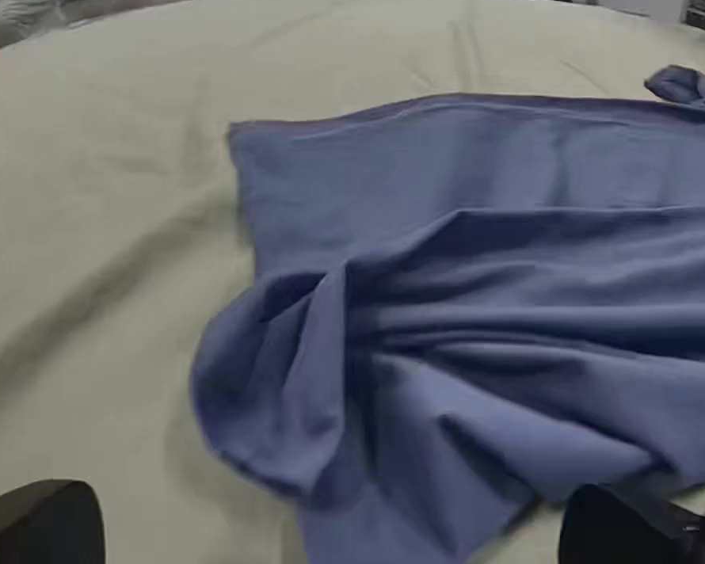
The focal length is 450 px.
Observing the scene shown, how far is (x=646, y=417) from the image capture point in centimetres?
13.1

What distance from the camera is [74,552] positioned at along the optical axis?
0.068 m

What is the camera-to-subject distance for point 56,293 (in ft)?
0.614

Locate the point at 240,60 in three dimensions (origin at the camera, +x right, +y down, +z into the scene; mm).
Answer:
(-116, -233, 426)

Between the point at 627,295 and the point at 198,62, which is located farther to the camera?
the point at 198,62

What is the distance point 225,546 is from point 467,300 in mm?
126

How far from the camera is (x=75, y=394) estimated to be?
0.149 m

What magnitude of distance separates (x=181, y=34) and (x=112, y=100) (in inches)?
10.00

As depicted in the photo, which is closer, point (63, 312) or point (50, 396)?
point (50, 396)

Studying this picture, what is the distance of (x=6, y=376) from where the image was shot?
0.152m

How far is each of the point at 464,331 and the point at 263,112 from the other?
243 mm

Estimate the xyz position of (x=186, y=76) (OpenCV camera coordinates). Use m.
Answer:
(-0.165, -0.207, 0.400)

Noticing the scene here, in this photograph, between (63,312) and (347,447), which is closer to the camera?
(347,447)

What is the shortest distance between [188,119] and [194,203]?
0.125 meters

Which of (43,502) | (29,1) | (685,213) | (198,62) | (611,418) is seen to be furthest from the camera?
(29,1)

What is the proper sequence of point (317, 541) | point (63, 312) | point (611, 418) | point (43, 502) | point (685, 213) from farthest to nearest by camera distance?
1. point (685, 213)
2. point (63, 312)
3. point (611, 418)
4. point (317, 541)
5. point (43, 502)

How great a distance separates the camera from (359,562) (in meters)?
0.112

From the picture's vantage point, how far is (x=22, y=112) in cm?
38.6

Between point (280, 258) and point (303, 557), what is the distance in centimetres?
12.3

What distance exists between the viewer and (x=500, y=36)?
514 millimetres

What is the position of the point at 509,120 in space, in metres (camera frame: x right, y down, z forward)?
(0.113, -0.114, 0.296)

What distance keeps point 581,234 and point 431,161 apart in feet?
0.309

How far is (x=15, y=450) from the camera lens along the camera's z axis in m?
0.129
